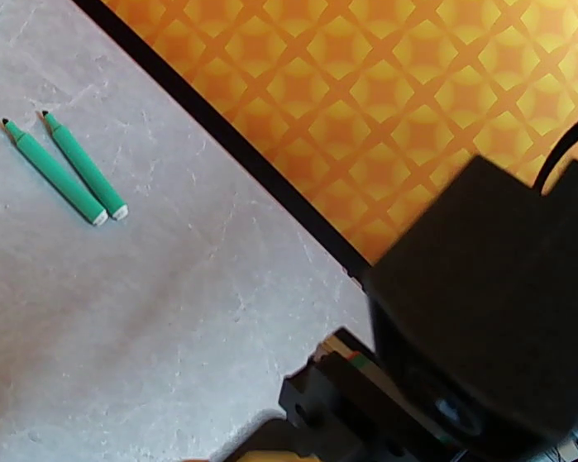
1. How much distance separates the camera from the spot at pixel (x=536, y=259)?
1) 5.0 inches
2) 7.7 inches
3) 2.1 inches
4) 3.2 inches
4)
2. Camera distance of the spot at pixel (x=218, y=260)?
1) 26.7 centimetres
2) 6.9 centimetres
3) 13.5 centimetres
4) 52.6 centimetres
4)
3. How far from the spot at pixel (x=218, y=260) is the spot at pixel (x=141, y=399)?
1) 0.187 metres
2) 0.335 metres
1)
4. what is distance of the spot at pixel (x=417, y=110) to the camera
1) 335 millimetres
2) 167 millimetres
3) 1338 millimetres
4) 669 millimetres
4)
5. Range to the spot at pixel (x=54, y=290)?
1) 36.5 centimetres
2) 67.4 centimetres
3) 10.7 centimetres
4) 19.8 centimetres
1)
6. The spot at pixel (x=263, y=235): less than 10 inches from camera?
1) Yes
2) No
2)
